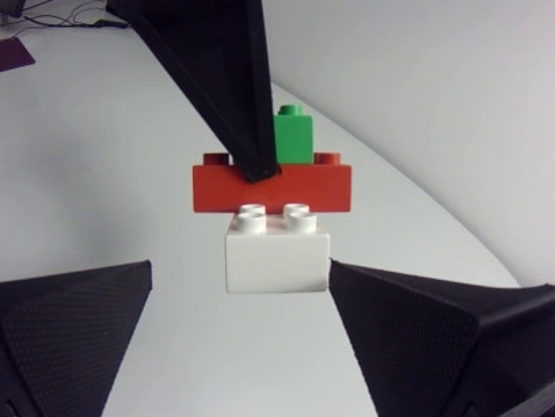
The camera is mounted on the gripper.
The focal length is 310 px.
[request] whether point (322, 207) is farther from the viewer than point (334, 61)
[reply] No
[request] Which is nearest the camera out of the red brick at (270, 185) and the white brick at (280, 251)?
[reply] white brick
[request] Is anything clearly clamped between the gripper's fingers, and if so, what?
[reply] No, nothing is clearly clamped
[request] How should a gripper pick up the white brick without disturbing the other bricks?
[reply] Grip it gently by its flat left and right sides, and lift it without pushing it into the red brick behind it.
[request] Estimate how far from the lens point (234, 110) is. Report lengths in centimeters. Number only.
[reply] 10.6
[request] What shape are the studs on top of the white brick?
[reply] They are short, round cylinders.
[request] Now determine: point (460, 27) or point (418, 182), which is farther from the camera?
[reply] point (418, 182)
